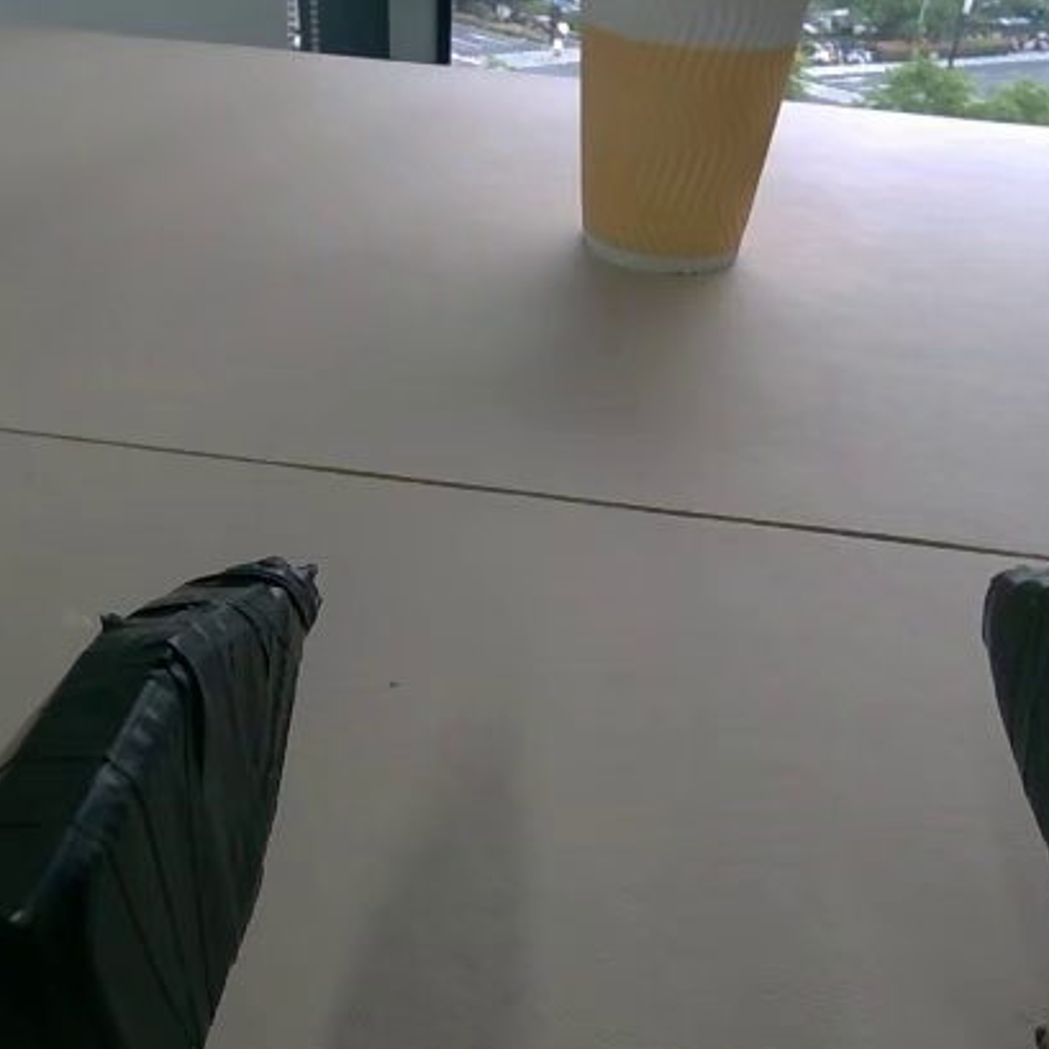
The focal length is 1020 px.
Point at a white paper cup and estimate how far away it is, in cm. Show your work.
Pixel: (688, 50)
Endpoints: (583, 102), (775, 114)
Size in the image = sqrt((775 - 583)^2 + (114 - 102)^2) = 192 px
Physical size ≈ 6.2 cm
Distance from the camera = focal length * physical size / size in the image = 1020 * 6.2 / 192 = 32.9 cm
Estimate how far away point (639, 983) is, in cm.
13.2
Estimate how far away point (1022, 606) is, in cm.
9.5
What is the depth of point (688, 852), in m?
0.15
